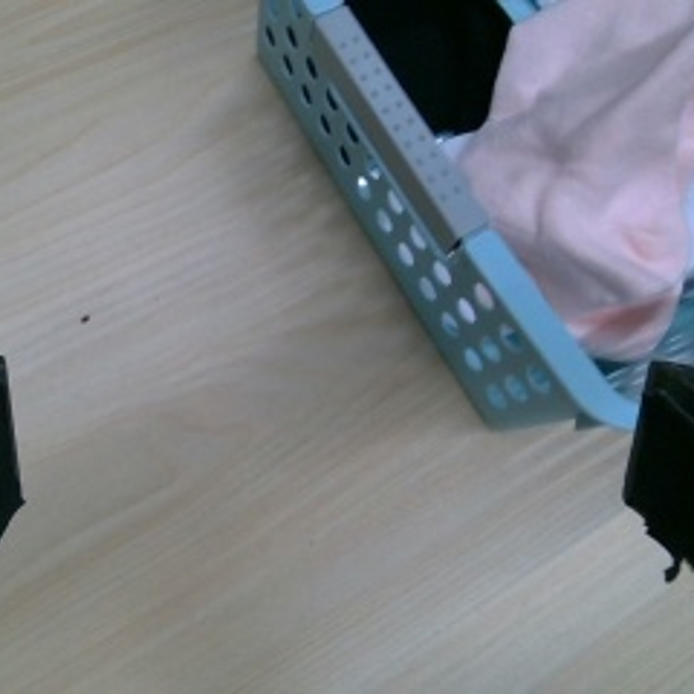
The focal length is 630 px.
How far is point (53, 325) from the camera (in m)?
0.237
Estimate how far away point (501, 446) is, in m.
0.240
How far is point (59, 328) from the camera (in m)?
0.237
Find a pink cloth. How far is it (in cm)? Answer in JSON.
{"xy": [623, 73], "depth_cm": 22.3}
